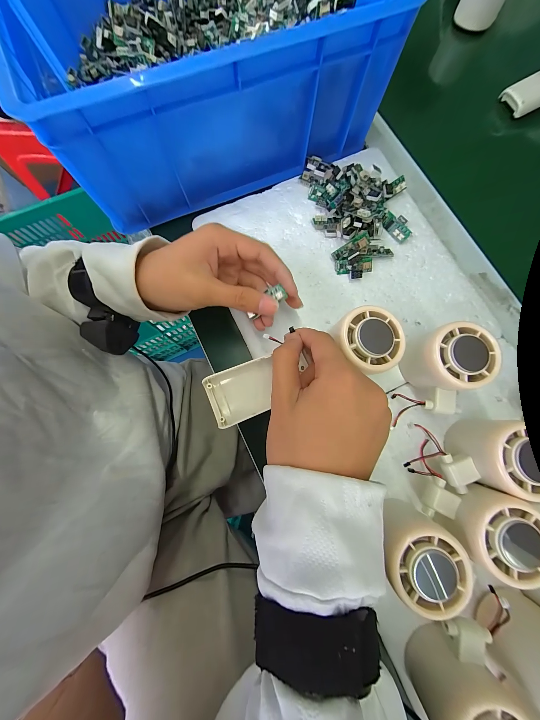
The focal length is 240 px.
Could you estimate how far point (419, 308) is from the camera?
10.08 inches

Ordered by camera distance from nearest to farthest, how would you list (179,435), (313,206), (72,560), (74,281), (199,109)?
(72,560) → (199,109) → (74,281) → (313,206) → (179,435)

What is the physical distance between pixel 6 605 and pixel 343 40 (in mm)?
454

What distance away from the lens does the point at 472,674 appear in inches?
6.43

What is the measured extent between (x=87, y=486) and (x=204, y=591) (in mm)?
143

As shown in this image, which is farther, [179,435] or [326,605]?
[179,435]

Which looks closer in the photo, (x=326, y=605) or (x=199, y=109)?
(x=326, y=605)

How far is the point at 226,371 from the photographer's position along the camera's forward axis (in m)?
0.20

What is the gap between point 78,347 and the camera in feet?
0.89

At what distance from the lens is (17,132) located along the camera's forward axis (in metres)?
0.65

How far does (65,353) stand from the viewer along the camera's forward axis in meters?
0.25

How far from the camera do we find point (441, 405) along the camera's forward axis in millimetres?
208

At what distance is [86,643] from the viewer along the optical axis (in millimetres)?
178

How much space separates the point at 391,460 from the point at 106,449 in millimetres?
286

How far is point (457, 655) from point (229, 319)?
343 millimetres

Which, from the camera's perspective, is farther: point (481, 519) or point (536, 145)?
point (536, 145)

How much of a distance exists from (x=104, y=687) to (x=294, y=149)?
0.71m

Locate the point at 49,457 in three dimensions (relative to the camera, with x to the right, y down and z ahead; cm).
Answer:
(-18.6, 8.2, 20.2)

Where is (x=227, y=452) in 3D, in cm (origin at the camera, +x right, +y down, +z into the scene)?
(-6.8, 14.9, 38.5)

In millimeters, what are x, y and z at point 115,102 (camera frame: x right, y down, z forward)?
(-114, -190, 177)

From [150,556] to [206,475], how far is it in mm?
142

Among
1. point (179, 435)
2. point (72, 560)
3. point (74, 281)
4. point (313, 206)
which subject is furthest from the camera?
point (179, 435)

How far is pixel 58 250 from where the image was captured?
0.733 feet
